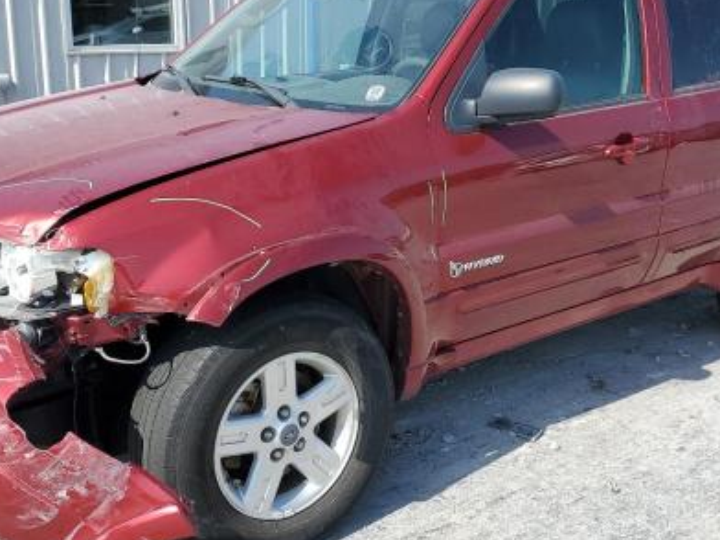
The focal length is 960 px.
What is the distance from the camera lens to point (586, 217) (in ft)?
12.0

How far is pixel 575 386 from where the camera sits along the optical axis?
4.42 m

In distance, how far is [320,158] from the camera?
2.93m

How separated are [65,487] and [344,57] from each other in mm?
1883

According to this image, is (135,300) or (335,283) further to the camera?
(335,283)

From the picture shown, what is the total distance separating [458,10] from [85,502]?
2.07 m

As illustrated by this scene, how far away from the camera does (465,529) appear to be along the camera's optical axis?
3239 millimetres

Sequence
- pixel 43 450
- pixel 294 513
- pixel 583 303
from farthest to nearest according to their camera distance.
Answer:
pixel 583 303, pixel 294 513, pixel 43 450

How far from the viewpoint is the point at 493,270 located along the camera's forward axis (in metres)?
3.41

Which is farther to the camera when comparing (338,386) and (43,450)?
(338,386)

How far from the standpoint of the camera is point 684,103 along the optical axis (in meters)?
3.96

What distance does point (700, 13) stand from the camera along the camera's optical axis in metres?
4.11

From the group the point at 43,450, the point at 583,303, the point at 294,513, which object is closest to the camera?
the point at 43,450

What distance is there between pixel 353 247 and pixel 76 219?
816 mm

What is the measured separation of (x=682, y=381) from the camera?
14.8 ft

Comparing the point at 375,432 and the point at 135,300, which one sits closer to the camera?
the point at 135,300

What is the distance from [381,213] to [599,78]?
4.18 ft

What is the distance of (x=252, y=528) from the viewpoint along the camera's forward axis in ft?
9.60

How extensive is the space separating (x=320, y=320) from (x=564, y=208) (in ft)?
3.84

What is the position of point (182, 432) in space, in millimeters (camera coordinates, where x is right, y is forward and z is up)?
(-491, 2672, -450)

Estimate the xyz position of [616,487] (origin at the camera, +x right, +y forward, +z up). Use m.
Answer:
(0.93, 3.52, -0.79)

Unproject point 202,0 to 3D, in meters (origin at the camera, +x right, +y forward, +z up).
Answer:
(-1.69, 10.32, 2.90)

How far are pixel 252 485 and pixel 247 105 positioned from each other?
1.32 m
